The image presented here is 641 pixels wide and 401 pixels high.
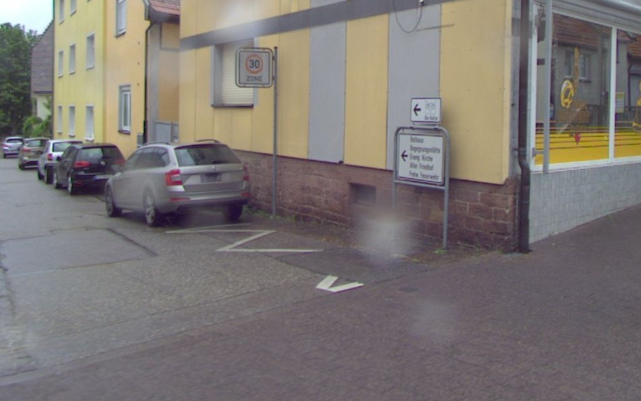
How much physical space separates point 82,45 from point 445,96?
2424cm

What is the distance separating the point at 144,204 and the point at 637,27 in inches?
345

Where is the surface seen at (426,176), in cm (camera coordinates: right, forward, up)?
(136, 861, 30)

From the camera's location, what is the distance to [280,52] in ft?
39.5

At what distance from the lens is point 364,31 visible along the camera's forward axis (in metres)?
9.84

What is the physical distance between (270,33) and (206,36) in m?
3.01

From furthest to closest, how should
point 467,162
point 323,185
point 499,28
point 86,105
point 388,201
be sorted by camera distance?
point 86,105 → point 323,185 → point 388,201 → point 467,162 → point 499,28

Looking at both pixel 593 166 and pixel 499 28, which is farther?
pixel 593 166

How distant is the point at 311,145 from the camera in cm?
1129

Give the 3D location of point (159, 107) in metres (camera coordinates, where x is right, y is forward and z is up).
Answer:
(-4.75, 19.26, 2.61)

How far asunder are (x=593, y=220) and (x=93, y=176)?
47.1ft

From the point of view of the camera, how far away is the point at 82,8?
93.2 ft

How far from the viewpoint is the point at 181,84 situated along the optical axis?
16185 mm

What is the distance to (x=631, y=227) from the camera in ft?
29.2

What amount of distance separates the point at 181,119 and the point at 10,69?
228 ft

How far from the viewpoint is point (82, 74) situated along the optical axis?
94.2 ft

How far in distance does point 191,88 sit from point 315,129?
5553 millimetres

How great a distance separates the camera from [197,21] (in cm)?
1524

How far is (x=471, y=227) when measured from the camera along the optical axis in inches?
331

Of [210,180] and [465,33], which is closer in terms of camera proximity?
[465,33]

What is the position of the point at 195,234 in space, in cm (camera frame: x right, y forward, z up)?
(-197, 1054, -51)

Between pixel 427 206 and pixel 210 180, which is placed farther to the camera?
pixel 210 180

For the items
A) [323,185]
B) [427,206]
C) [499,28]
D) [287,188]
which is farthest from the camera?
[287,188]
